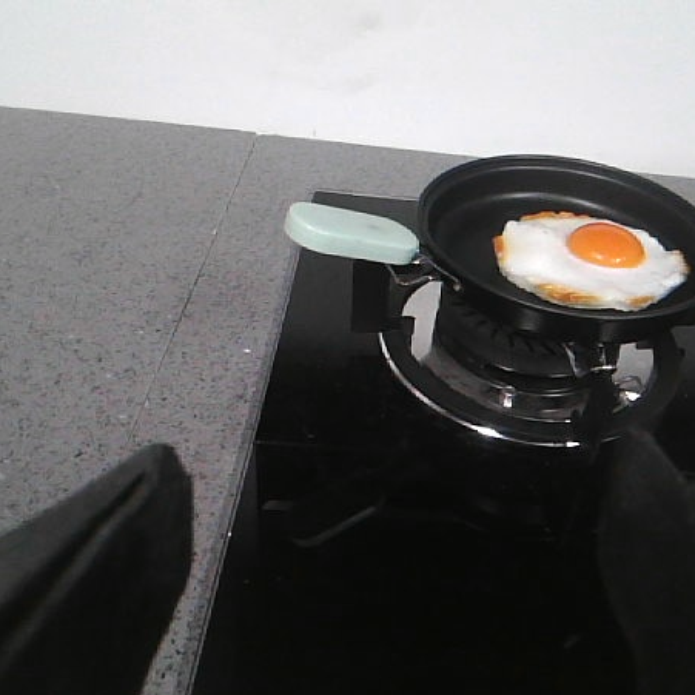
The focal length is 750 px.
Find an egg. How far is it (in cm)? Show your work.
Location: (575, 261)
Opposite edges: (495, 246), (685, 279)
Span in the image = √((685 − 495)² + (279 − 246)²) = 193 px
Physical span ≈ 10.2 cm
Depth = focal length × physical span ÷ span in the image = 750 × 10.2 ÷ 193 = 39.6 cm
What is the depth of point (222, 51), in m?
0.622
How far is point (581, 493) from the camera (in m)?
0.373
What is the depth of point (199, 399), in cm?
40.3
